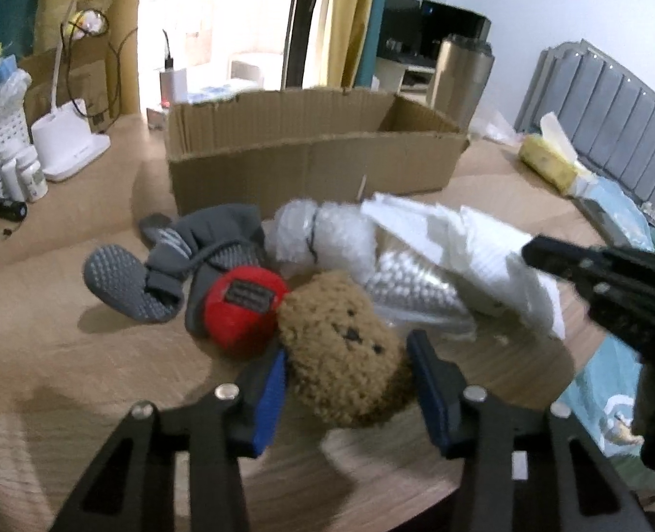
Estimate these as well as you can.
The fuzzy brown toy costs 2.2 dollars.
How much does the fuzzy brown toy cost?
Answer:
The fuzzy brown toy costs 2.2 dollars.
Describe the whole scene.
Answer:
A gripper reaches toward a group of items on a wooden table, including a fuzzy brown toy, a round red object, dark grey gloves, clear bubble wrap and white tissue-like material. An open cardboard box stands behind them, with a metallic cylinder and a white device with an antenna further back. Another black mechanical arm comes in from the right.
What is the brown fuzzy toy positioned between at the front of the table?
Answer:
The brown fuzzy toy is between the two jaws of the gripper.
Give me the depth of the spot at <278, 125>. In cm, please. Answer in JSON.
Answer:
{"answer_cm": 28}
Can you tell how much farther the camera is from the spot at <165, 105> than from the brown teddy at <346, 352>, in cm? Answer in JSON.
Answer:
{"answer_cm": 23}
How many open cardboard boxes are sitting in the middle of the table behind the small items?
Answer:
One
